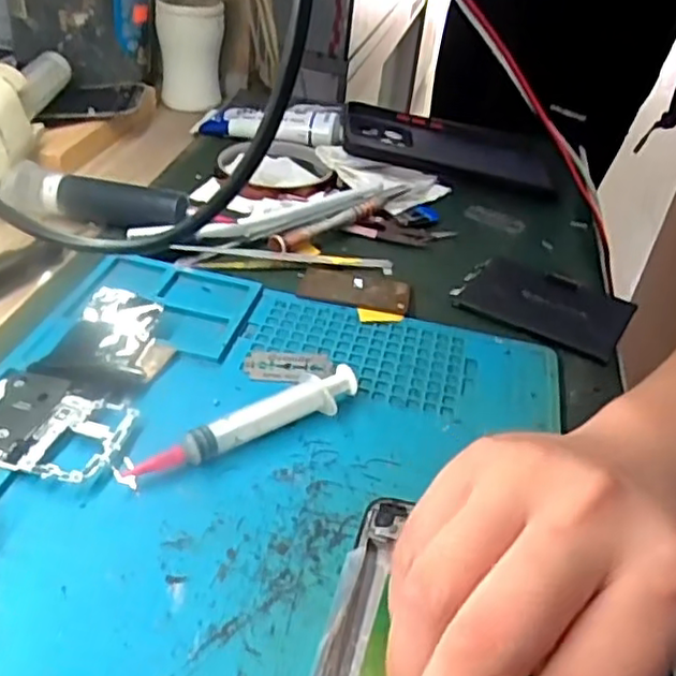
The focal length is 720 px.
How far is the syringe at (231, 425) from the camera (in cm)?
29.8
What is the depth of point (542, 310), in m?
0.40
